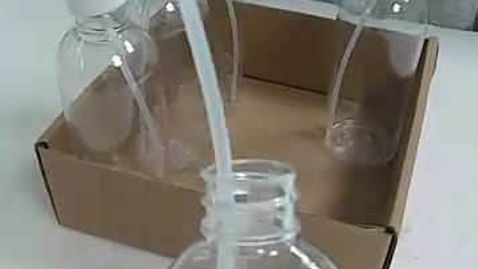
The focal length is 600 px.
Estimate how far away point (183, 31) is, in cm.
26.9
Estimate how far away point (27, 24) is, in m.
0.423
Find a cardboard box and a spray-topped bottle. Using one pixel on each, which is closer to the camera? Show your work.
Cardboard box: at (349, 206), depth ≈ 31.7 cm
Spray-topped bottle: at (386, 11), depth ≈ 26.5 cm
Comparison: 26.5 < 31.7
Closer to the camera: spray-topped bottle
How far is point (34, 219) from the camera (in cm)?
29.8
